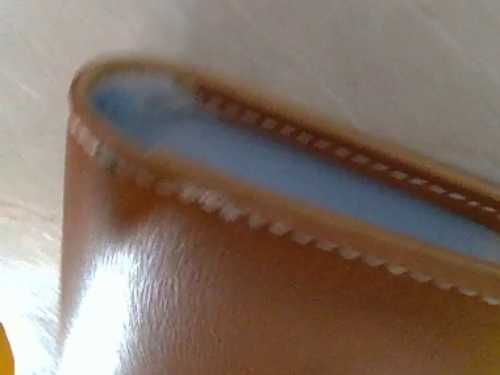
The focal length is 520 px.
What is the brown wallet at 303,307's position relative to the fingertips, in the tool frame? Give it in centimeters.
right: 0.8 centimeters, up: 2.3 centimeters, back: 1.5 centimeters
